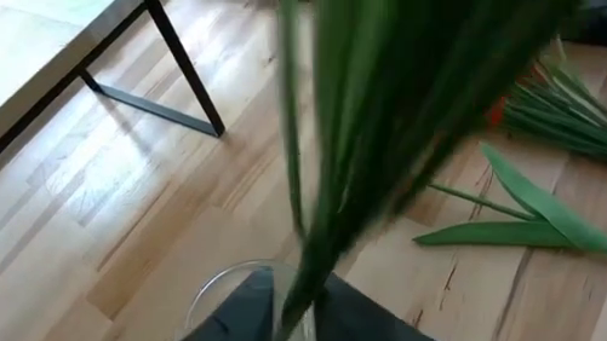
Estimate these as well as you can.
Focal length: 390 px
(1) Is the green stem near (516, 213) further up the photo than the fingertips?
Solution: Yes.
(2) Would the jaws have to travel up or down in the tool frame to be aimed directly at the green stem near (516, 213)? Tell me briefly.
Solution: Shift down.
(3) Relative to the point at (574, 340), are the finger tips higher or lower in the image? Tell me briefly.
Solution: The finger tips are higher in the image.
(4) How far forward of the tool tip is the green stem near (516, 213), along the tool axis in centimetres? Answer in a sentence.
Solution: Depth-wise, along the approach, the green stem near (516, 213) lies in front of the fingers by 13.9 cm.
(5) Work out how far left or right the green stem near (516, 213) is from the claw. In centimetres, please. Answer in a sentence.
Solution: With respect to the gripper tips, the lateral displacement of the green stem near (516, 213) is 15.2 cm to the right.
